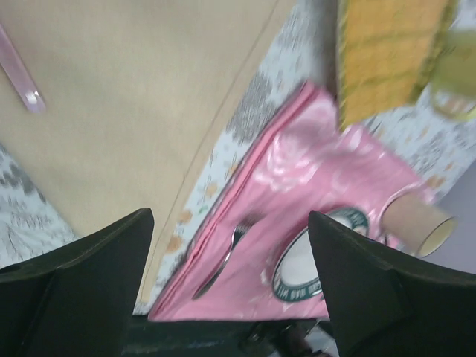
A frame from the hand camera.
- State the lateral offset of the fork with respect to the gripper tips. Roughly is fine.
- right: 18 millimeters
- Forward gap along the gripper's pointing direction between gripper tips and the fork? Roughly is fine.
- 115 millimeters
